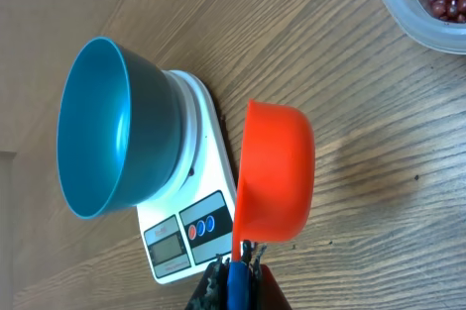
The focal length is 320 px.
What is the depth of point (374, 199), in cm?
21.9
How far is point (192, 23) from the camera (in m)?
0.377
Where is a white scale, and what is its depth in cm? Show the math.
Pixel: (185, 214)
Opposite edges: (180, 278), (196, 77)
Span in the image = sqrt((196 - 180)^2 + (278 - 77)^2) = 202 px
Physical span: about 20.7 cm
Depth = focal length * physical span / span in the image = 320 * 20.7 / 202 = 32.8 cm
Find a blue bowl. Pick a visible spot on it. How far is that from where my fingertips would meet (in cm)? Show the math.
Where the fingertips would meet: at (247, 279), depth: about 9.5 cm
Blue bowl: at (119, 114), depth: about 37.4 cm
Forward = object depth - fingertip depth = 37.4 - 9.5 = 27.9 cm
Right of the fingertips: about -15.0 cm
Down from the fingertips: about -9.0 cm
Distance = sqrt(forward^2 + right^2 + down^2) = sqrt(27.9^2 + (-15.0)^2 + (-9.0)^2) = 32.9 cm
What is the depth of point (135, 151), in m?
0.250
